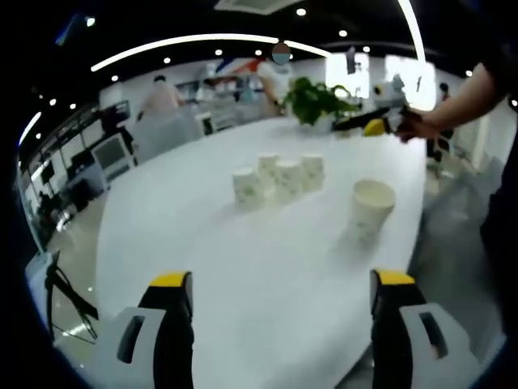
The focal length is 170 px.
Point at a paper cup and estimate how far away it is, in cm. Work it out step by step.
Position in the image: (247, 188)
Edges: (234, 190), (261, 186)
Size in the image = √((261 - 234)² + (190 - 186)²) = 27 px
Actual size ≈ 5.6 cm
Depth = focal length · actual size / size in the image = 170 · 5.6 / 27 = 35.3 cm
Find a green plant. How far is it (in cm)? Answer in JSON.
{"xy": [312, 100], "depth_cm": 67.2}
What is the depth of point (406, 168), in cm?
49.0
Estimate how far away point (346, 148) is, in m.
0.654
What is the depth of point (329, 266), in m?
0.242
